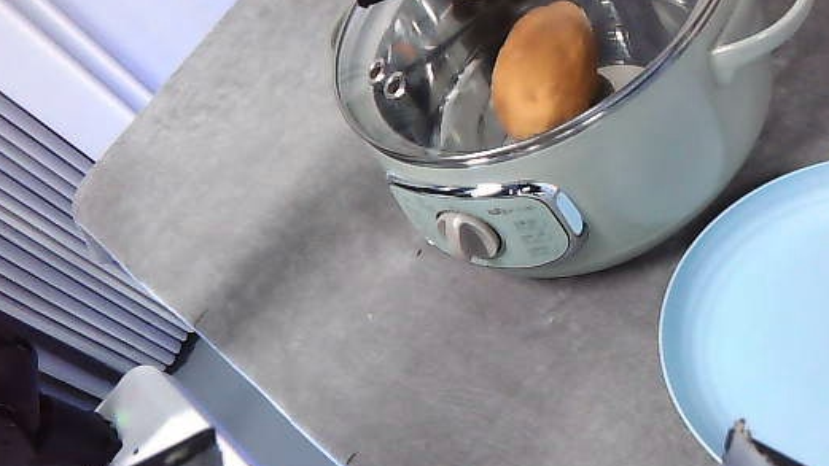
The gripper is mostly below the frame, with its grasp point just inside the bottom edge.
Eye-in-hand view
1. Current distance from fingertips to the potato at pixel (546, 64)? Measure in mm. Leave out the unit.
332
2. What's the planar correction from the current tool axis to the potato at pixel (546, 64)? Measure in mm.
right by 42, up by 54
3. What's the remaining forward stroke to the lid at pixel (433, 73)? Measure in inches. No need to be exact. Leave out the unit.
16
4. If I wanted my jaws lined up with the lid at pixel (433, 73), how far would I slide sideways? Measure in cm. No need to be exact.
left by 3
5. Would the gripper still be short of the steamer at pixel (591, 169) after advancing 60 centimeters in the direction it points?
no
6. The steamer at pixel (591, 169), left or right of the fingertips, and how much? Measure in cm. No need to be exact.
right by 6
